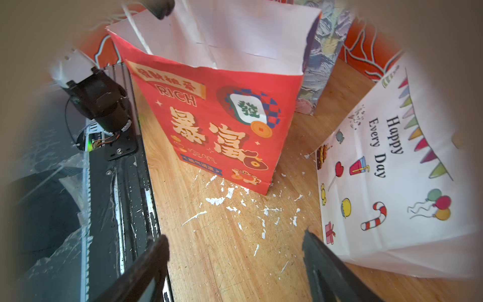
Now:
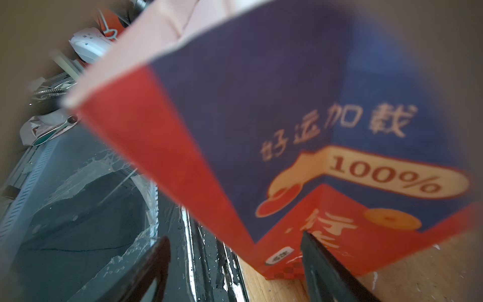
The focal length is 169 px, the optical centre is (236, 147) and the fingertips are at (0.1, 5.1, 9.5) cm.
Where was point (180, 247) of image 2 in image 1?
[112, 243]
